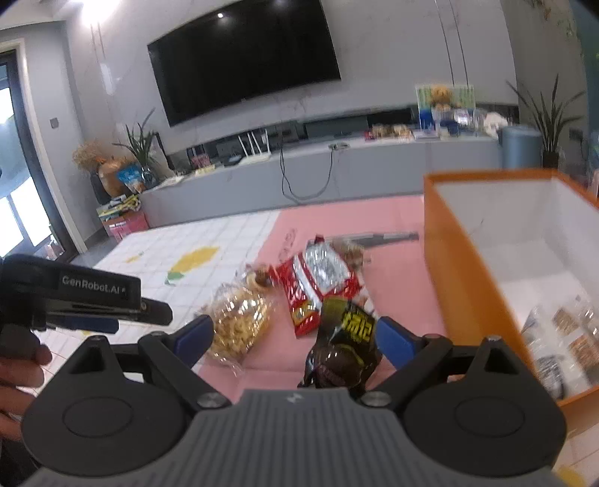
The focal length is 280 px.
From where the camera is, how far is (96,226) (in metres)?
2.261

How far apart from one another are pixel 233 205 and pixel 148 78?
3.938 ft

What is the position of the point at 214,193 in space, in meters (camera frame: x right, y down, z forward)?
(-0.519, -0.375, 1.703)

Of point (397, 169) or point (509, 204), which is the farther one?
point (397, 169)

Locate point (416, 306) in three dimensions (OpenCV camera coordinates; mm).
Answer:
(129, 57, 278)

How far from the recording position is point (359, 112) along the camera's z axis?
1.500 meters

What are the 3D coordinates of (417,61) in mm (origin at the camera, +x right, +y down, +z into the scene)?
(694, -1098, 1223)

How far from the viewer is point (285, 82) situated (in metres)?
1.382

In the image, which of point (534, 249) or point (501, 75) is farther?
point (501, 75)

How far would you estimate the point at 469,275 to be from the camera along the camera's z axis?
17.1 cm

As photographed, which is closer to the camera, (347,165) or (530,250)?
(530,250)

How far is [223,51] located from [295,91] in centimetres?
51.9

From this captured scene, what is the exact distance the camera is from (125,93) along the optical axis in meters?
1.637

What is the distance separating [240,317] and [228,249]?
0.746 feet

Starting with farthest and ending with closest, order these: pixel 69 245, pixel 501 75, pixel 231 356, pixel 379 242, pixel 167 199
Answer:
pixel 69 245, pixel 167 199, pixel 501 75, pixel 379 242, pixel 231 356

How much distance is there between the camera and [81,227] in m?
2.107

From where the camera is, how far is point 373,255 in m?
0.377

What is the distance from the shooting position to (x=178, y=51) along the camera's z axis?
133.8 centimetres

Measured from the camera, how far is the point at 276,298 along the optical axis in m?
0.349

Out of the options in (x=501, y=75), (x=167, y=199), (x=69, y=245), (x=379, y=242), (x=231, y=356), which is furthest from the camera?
(x=69, y=245)

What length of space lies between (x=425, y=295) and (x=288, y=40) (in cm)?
155.7

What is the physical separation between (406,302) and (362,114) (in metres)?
1.547

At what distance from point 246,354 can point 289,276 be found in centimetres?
10.4
